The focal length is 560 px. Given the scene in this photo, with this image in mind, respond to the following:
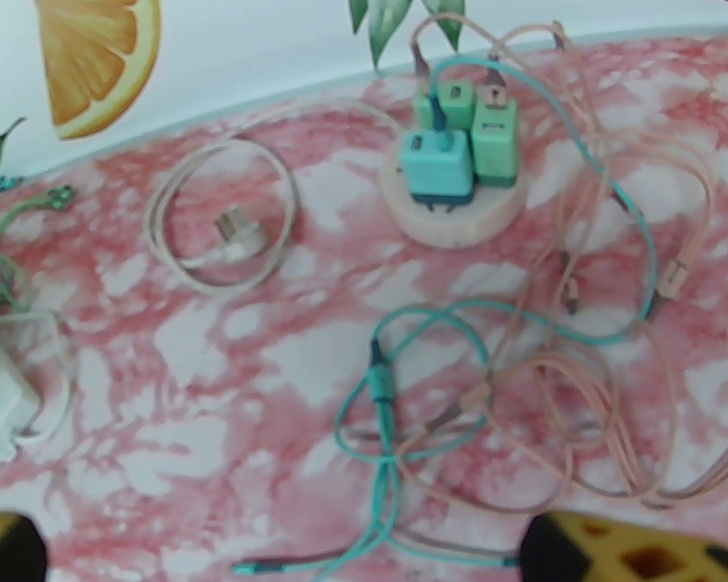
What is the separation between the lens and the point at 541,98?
41.3 centimetres

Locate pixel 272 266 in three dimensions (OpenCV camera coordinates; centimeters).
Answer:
(-6.5, -1.8, 39.2)

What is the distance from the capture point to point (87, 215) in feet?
1.664

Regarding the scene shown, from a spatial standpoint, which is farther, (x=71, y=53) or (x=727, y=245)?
(x=71, y=53)

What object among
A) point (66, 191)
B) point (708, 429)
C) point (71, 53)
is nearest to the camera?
point (708, 429)

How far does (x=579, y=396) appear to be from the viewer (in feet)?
0.968

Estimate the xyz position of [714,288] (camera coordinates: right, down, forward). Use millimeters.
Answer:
(226, -1, 297)

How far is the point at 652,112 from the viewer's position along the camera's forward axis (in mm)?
375

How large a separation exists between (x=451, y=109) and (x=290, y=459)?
23.5 cm

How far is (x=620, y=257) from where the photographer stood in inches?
12.92

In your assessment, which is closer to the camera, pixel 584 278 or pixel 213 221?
pixel 584 278

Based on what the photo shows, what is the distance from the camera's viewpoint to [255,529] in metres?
0.305

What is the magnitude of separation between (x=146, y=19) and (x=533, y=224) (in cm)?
38.9

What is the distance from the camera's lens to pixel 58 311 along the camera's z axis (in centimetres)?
44.8

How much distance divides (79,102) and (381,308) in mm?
424

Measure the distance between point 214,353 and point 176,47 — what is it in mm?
307

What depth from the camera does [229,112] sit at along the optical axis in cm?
52.1
